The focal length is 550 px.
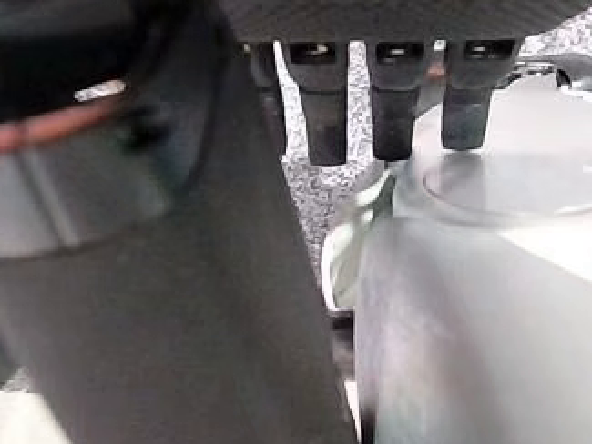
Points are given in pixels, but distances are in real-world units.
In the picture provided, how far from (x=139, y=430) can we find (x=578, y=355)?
0.205 feet

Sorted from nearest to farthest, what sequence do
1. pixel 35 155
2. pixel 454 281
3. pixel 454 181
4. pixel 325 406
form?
pixel 35 155
pixel 325 406
pixel 454 281
pixel 454 181

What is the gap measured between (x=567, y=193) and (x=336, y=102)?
84 mm

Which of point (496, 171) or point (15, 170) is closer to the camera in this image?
point (15, 170)

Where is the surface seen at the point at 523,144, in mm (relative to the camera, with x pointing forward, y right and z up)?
(197, 85, 29)

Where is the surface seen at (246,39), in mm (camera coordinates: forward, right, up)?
(82, -7, 28)

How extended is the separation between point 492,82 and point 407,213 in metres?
0.050

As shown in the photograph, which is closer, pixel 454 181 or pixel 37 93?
pixel 37 93

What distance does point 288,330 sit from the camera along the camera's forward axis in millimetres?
64

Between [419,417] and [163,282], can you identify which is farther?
[419,417]

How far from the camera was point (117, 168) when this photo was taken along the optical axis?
4.8 cm

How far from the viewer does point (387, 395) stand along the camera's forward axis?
3.72 inches

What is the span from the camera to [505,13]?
0.090 m

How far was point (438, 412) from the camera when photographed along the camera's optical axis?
0.084 metres

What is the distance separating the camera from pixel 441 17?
89 mm

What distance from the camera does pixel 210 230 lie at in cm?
5.4

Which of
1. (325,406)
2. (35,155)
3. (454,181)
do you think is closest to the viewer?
(35,155)

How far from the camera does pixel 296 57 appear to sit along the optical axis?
0.435 ft

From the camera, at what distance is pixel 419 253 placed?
13.9cm

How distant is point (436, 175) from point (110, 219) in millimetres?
152

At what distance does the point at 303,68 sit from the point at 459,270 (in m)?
0.063

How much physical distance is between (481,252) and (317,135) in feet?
0.222

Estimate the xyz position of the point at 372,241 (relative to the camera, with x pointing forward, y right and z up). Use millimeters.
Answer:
(172, 24, -6)
